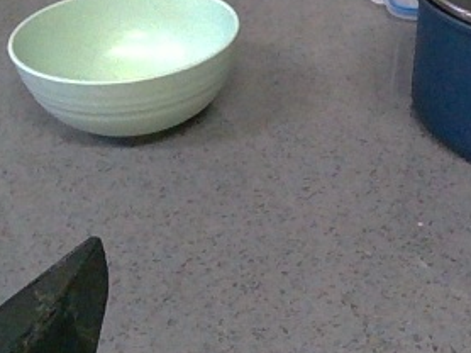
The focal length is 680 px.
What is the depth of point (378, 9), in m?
0.57
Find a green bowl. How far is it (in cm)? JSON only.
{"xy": [129, 61], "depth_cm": 46.3}
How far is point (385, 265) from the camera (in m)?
0.31
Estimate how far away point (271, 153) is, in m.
0.39
